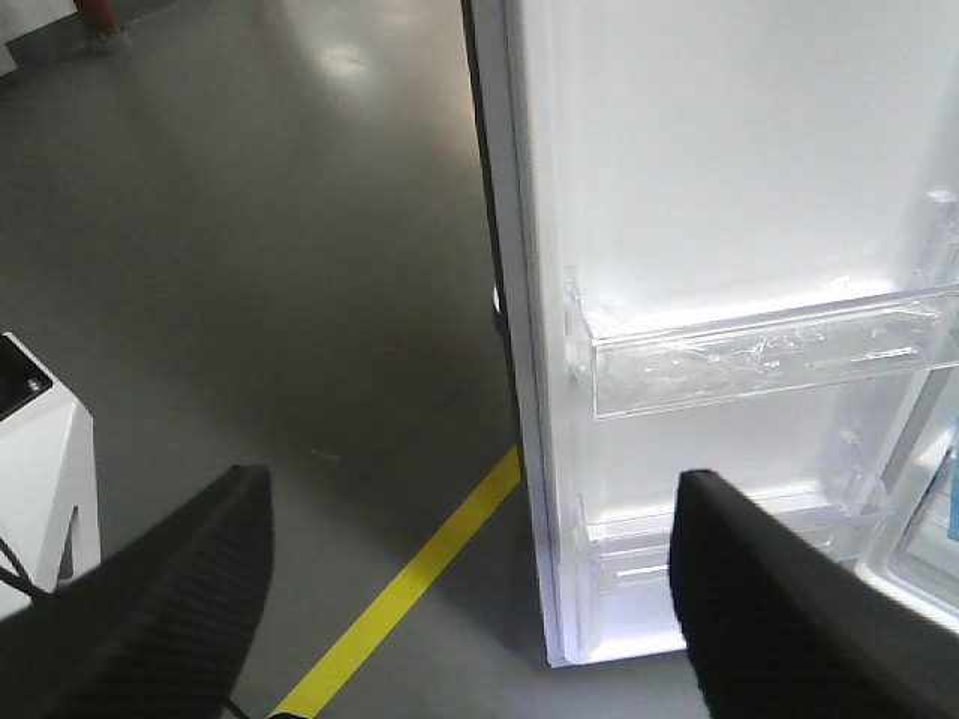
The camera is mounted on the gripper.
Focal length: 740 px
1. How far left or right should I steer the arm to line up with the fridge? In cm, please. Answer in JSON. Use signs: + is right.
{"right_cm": 16.8}
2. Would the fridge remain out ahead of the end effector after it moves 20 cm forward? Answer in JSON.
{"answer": true}
